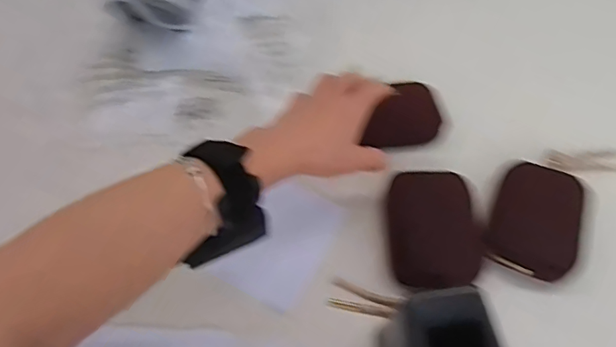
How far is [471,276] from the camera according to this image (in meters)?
0.423

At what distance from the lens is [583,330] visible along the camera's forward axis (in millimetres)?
395

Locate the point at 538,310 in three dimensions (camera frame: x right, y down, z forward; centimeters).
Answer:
(19.6, 11.7, 41.6)

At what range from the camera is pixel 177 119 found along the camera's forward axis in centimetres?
53.8

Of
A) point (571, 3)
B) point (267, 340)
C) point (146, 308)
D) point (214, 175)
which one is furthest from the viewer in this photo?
point (571, 3)

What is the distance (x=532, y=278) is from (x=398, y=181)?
5.60 inches

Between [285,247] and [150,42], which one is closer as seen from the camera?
[285,247]

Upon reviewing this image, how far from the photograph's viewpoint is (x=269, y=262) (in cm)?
43.8

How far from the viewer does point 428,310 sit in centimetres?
32.0

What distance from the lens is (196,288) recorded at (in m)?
0.410

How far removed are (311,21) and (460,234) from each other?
343 mm

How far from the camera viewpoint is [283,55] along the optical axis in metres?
0.569

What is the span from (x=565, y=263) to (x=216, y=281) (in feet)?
0.972

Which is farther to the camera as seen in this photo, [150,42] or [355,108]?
[150,42]

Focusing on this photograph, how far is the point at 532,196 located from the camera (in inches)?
18.05

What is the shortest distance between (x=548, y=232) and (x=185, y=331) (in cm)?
32.5

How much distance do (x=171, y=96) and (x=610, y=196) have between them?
1.823 feet

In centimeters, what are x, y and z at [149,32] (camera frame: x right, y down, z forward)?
(-19.5, -17.3, 60.1)

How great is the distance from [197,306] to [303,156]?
0.526 feet

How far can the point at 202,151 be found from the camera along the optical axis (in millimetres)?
339

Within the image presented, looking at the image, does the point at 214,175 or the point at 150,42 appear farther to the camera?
the point at 150,42

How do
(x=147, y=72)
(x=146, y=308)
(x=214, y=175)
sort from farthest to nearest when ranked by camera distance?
(x=147, y=72) → (x=146, y=308) → (x=214, y=175)

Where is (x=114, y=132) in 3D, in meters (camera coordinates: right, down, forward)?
(-0.207, -0.044, 0.521)
